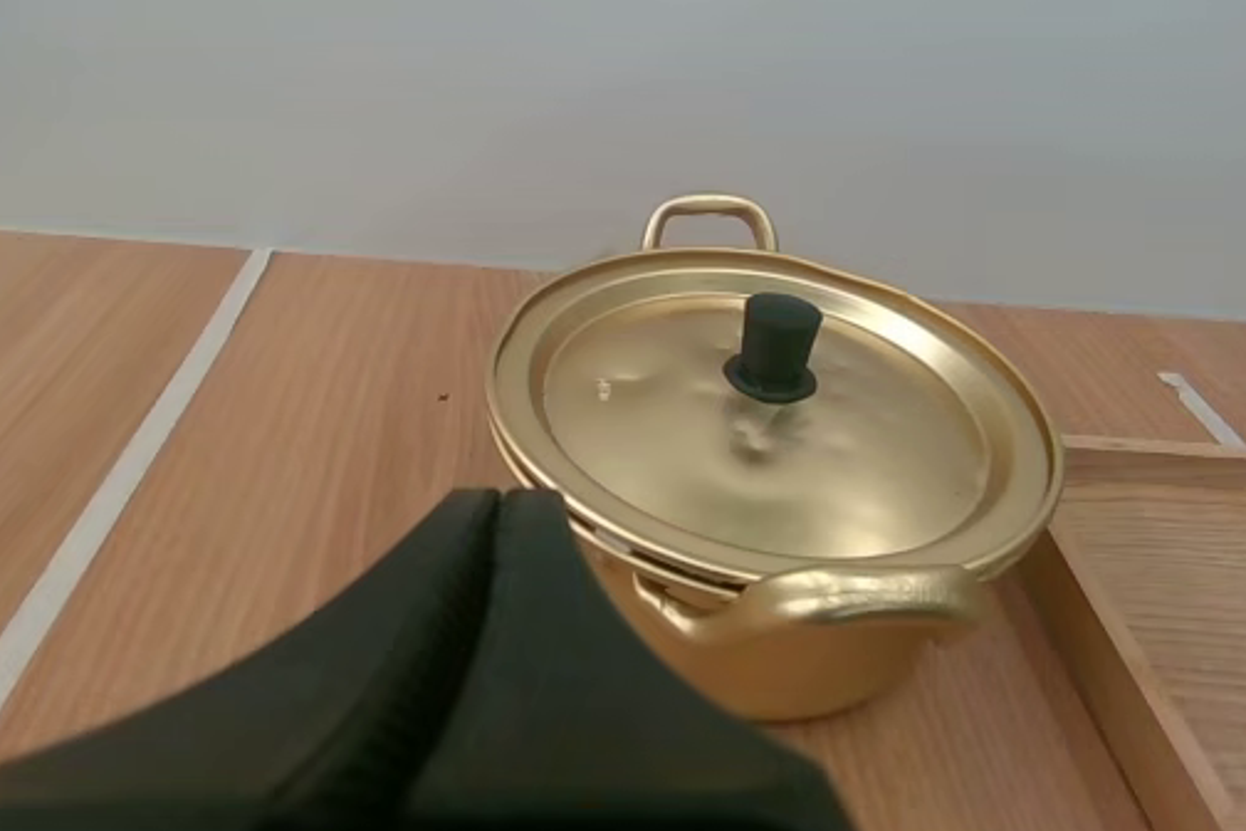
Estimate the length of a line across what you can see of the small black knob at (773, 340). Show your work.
Actual span ≈ 3.1 cm
Opposite edges: (767, 402), (778, 296)
Span in the image = √((778 - 767)² + (402 - 296)²) = 107 px
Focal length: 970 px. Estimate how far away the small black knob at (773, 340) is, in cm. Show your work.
Depth = focal length × actual span / span in the image = 970 × 3.1 / 107 = 28.1 cm
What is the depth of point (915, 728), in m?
0.273
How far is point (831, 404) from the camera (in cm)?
27.8
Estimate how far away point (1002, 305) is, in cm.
50.9
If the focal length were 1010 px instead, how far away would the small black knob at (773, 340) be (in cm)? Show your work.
Depth = focal length × actual span / span in the image = 1010 × 3.1 / 107 = 29.3 cm
